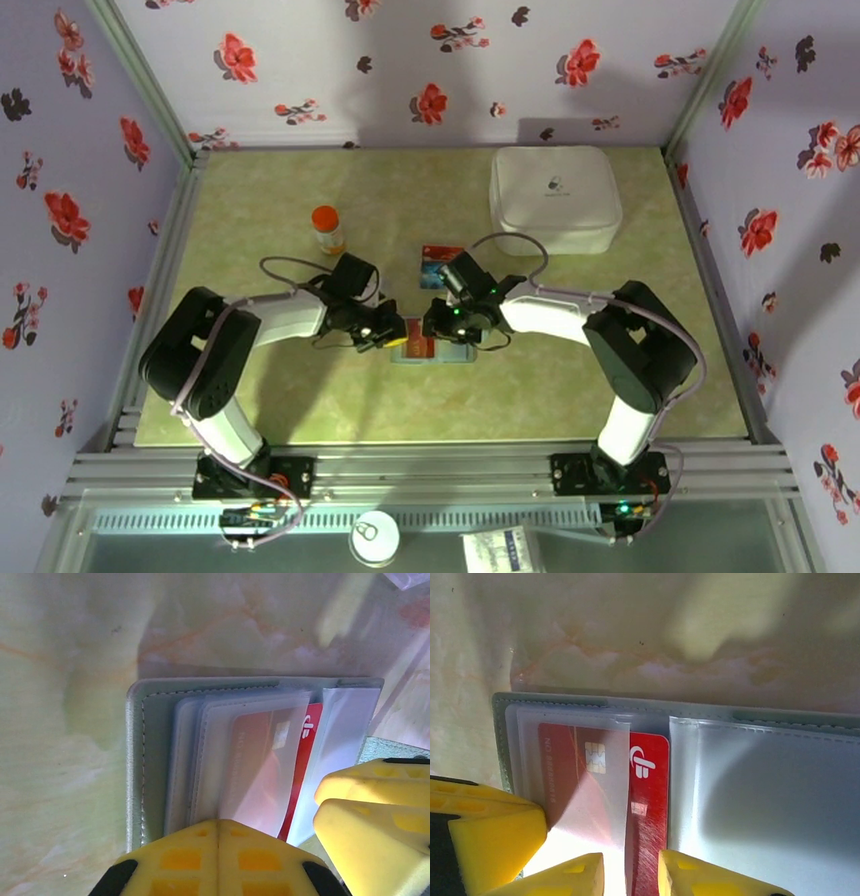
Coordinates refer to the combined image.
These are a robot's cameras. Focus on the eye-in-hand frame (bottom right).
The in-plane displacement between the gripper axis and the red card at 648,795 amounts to 0.6 centimetres to the right and 1.7 centimetres up.
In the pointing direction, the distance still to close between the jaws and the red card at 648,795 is 1.3 centimetres.
